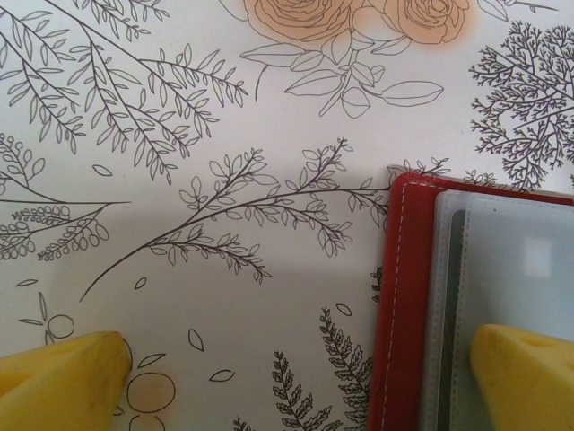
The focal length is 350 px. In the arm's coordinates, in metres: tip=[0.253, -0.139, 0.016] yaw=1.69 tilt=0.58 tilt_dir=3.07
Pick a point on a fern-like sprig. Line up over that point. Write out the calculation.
Fern-like sprig: at (353, 368)
Going straight down, the gripper lands at: (294, 339)
Error right in the image ~ 0.018 m
Error up in the image ~ -0.009 m
Image right, in the arm's axes = (cos(yaw), sin(yaw)) = (cos(1.69), sin(1.69)) = (-0.119, 0.993)
Image up, in the arm's axes = (-sin(yaw), cos(yaw)) = (-0.993, -0.119)
Move = error right * image right + error up * image up = 0.018 * (-0.119, 0.993) + (-0.009) * (-0.993, -0.119) = (0.007, 0.019) m
New position = tip + move = (0.253, -0.139) + (0.007, 0.019) = (0.260, -0.120) m
Length of the move = sqrt(0.007**2 + 0.019**2) = 0.02025 m
Lined up to begin with (within 0.02 m)? 0.02025 >= 0.02, so no
